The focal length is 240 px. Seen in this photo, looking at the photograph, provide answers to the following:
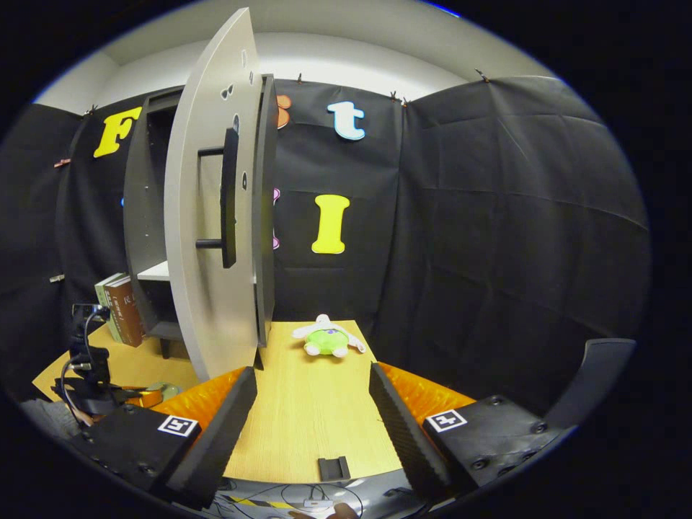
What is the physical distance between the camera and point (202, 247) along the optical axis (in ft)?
0.583

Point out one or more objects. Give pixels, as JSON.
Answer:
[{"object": "door", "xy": [206, 238]}]

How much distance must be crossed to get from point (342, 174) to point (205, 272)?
0.967 metres

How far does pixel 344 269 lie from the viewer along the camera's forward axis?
1.143 metres

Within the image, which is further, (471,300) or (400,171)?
(400,171)

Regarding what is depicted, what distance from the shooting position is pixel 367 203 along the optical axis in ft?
3.651

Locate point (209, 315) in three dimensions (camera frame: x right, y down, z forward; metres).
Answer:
(-0.143, 0.068, 0.208)

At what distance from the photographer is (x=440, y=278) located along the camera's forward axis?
0.965 m

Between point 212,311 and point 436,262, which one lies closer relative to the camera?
point 212,311

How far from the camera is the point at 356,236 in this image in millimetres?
1129

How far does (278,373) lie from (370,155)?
114.3 cm

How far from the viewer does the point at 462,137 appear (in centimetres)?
79.9

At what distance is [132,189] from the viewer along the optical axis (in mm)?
374

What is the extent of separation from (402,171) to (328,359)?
1.051m

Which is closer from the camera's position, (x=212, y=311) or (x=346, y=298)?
(x=212, y=311)

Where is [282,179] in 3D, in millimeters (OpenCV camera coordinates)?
(-267, -407, 939)

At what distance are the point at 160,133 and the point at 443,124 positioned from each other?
1162 mm

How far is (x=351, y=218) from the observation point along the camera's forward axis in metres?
1.097
